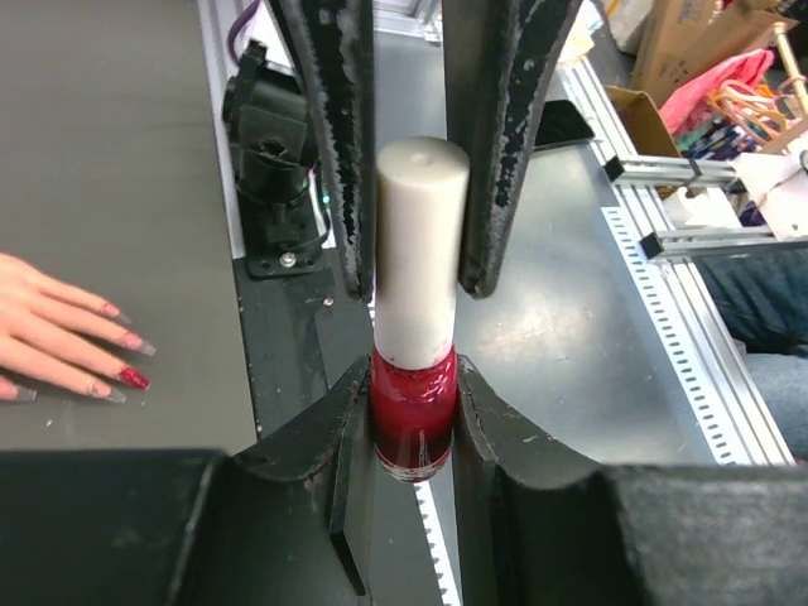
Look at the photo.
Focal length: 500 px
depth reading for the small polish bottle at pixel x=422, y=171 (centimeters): 7.3
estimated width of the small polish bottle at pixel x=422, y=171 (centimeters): 1.5
